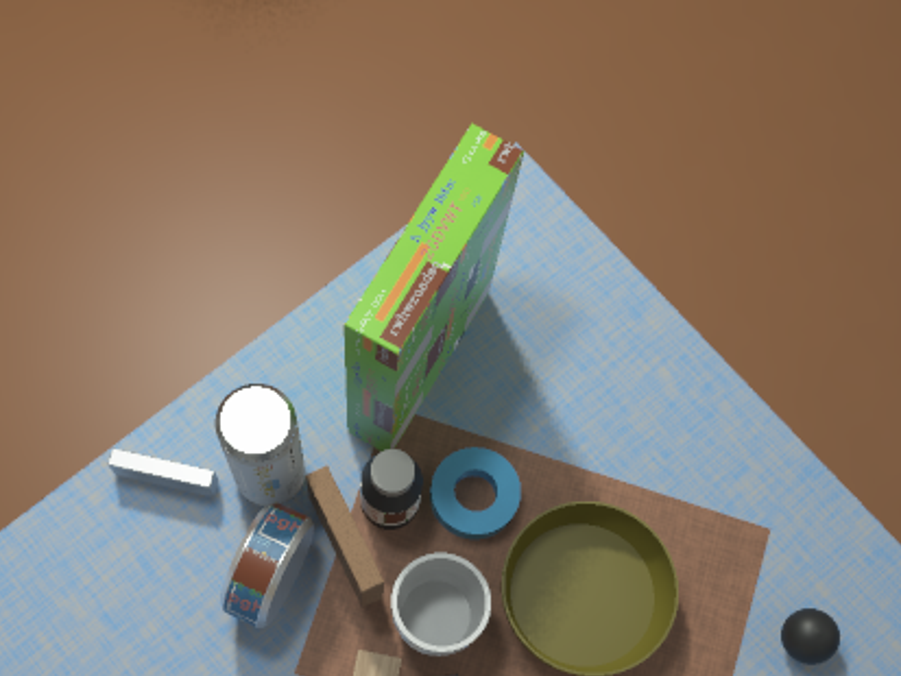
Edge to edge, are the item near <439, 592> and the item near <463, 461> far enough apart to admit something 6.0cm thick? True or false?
false
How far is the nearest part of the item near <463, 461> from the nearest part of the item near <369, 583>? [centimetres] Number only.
6.2
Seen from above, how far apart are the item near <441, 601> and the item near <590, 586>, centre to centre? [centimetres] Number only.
10.8
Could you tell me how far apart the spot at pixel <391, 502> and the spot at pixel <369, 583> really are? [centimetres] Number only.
5.8
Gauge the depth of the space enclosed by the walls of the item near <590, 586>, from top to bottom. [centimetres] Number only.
3.2
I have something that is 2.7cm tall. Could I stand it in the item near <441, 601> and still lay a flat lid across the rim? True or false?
true
